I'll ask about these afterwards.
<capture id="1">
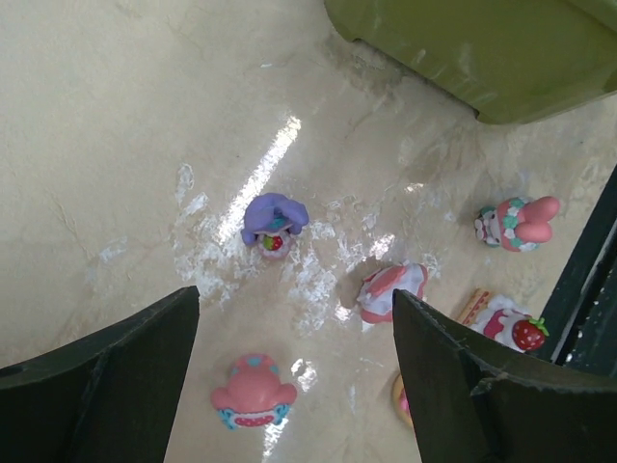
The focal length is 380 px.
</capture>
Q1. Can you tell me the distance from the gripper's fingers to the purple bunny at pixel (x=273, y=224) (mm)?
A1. 105 mm

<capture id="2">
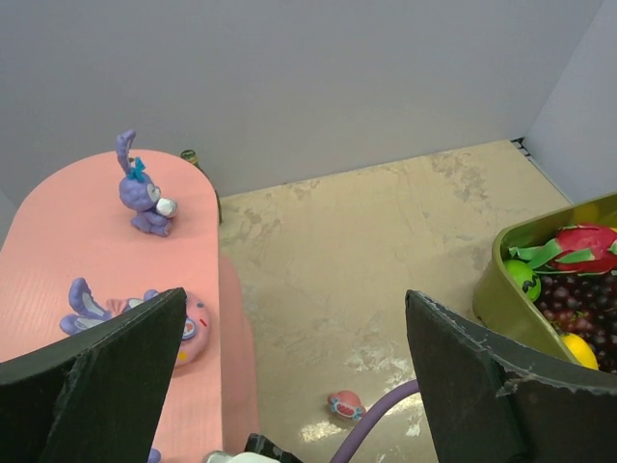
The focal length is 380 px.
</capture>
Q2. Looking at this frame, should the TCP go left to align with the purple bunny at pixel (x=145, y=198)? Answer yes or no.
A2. yes

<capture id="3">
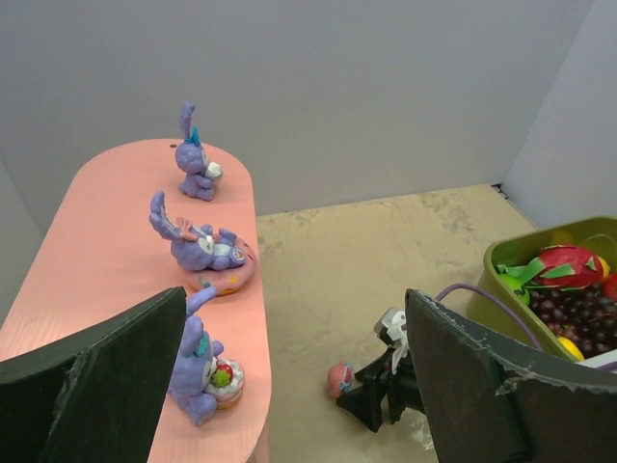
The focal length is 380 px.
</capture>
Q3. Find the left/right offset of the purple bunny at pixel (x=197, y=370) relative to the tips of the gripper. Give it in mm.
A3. 55 mm to the left

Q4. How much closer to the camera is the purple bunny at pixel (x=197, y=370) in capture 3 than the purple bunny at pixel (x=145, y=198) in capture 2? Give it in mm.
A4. 104 mm

